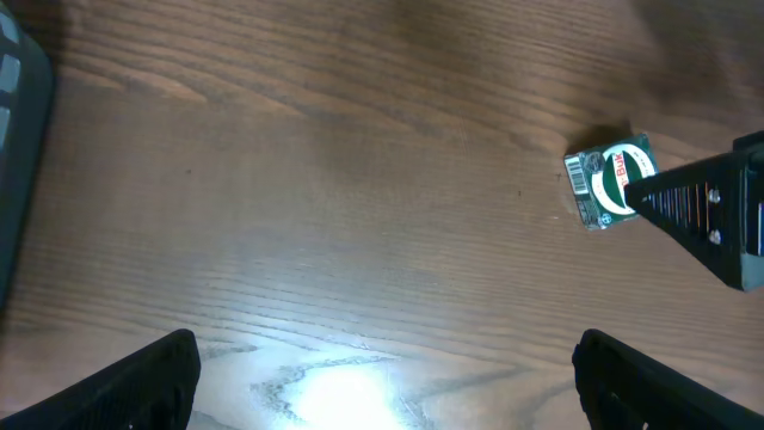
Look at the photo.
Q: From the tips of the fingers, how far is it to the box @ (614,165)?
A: 28.9 cm
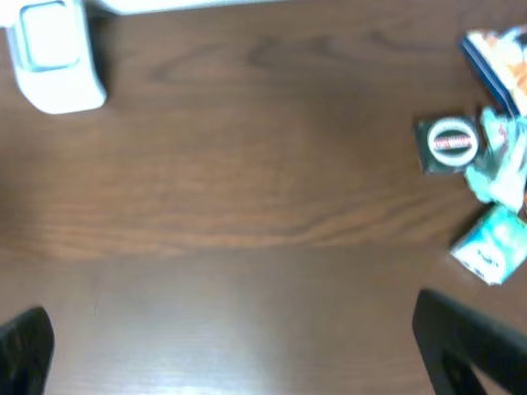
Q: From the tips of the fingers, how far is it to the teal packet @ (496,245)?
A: 42.6 cm
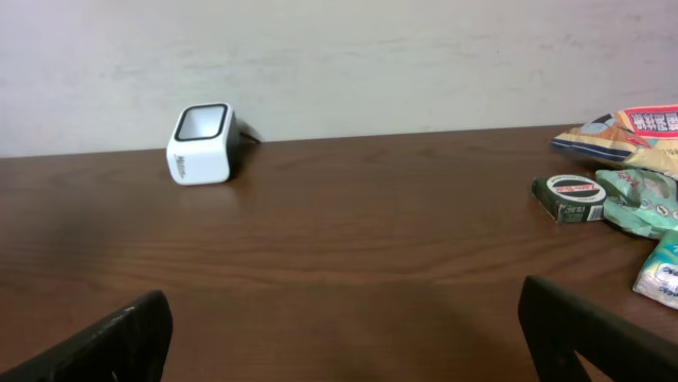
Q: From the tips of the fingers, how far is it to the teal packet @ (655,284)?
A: 31.9 cm
